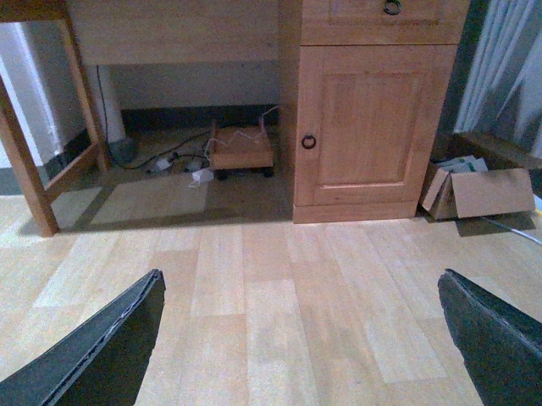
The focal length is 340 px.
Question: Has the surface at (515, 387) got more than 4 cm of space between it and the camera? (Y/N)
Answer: Y

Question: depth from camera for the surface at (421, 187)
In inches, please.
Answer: 41.5 in

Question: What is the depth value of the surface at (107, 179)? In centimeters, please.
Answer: 139.8 cm

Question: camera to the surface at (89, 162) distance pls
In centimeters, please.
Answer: 137.5 cm

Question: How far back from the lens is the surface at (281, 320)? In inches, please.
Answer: 30.0 in

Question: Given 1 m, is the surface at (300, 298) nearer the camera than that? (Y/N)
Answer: Y

